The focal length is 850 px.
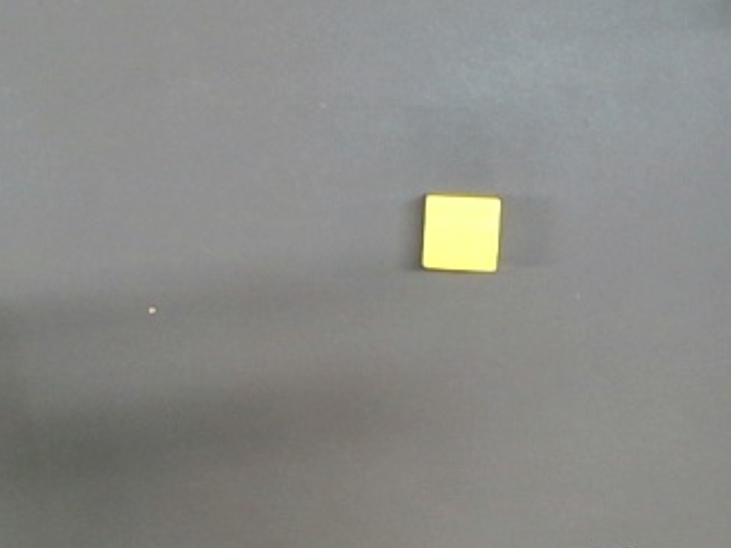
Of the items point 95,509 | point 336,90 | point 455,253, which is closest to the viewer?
point 455,253

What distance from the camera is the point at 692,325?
0.610 m

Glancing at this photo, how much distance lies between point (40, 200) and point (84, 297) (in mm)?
78

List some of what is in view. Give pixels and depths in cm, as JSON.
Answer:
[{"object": "block", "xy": [462, 233], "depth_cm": 56.3}]

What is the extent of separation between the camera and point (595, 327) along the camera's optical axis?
0.615 metres

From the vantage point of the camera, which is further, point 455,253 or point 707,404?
point 707,404

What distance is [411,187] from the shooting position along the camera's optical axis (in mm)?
611

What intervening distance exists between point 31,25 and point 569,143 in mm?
395

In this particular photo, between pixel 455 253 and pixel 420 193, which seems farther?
pixel 420 193

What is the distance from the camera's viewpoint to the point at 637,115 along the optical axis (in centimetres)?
59.2

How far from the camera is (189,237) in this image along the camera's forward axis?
0.628m

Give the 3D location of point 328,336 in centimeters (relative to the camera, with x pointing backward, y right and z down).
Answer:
(-63.1, -2.7, 4.6)

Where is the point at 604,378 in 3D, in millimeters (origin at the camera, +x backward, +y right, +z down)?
(-620, 176, 76)

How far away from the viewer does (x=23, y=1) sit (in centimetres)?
61.2

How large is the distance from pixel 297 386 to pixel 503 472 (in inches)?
6.58

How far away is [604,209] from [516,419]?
6.60 inches

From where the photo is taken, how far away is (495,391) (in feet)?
2.059

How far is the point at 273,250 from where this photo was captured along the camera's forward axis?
625mm
